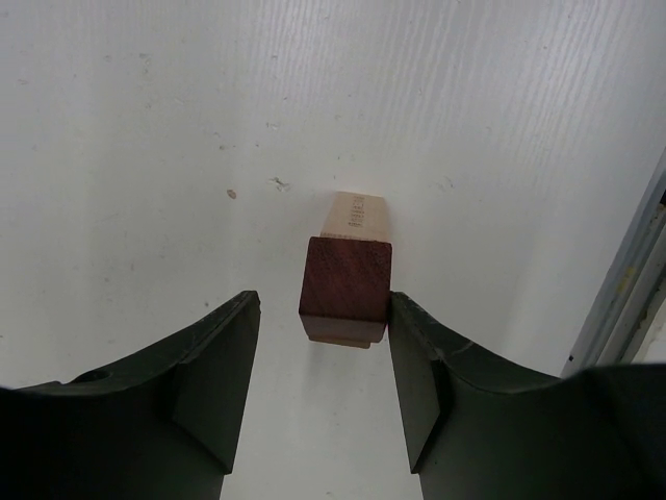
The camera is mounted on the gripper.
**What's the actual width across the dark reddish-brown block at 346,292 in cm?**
2.9cm

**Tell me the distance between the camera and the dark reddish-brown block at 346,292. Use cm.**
13.7cm

